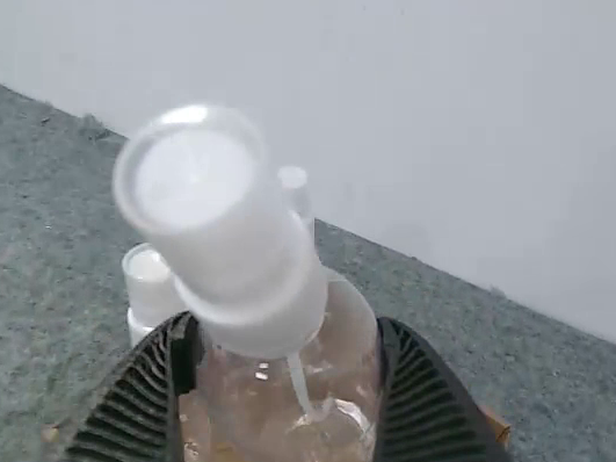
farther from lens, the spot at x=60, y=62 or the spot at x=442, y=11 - the spot at x=60, y=62
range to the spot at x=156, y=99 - 19 in
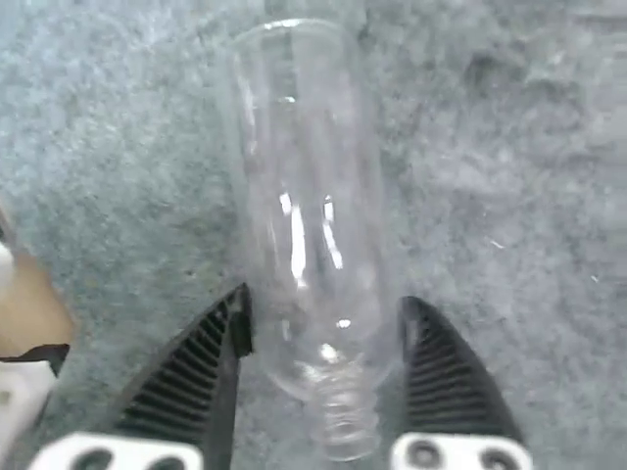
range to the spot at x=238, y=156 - 6 in
